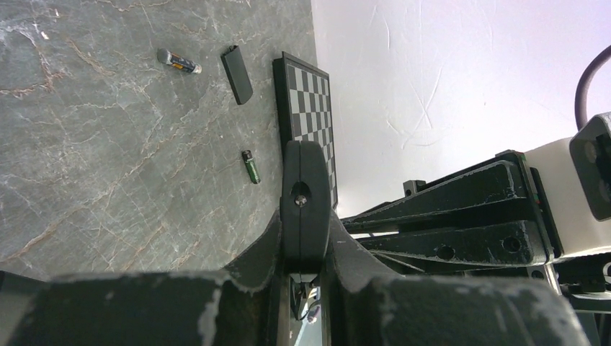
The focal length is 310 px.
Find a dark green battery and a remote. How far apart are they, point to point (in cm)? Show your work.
Dark green battery: pixel (251, 166), depth ≈ 36.0 cm
Remote: pixel (237, 76), depth ≈ 34.1 cm
Gap across the image ≈ 10.0 cm
Depth gap = 36.0 − 34.1 = 1.9 cm
Straight-line distance = √(gap across the image² + depth gap²) = √(10.0² + 1.9²) = 10.2 cm
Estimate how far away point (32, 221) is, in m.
0.148
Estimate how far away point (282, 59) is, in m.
0.439
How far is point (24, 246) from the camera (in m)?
0.145
